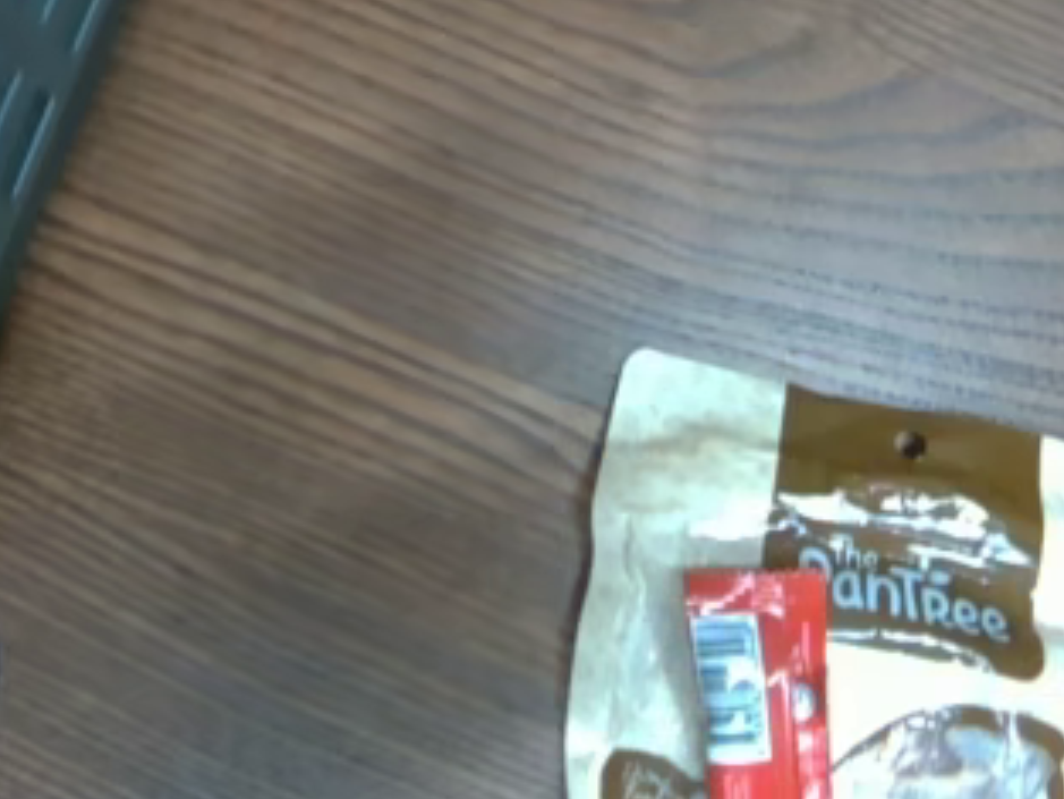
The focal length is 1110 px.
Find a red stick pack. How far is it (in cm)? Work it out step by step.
Location: (752, 610)
Endpoints: (708, 720), (823, 717)
Size in the image = sqrt((823 - 708)**2 + (720 - 717)**2) = 115 px
Real size ~ 2.7 cm
Distance from the camera = focal length * real size / size in the image = 1110 * 2.7 / 115 = 26.1 cm
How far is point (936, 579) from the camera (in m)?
0.27
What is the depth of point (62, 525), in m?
0.29
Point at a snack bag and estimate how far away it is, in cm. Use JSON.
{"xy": [997, 542], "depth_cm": 27.7}
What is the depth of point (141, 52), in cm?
30.2
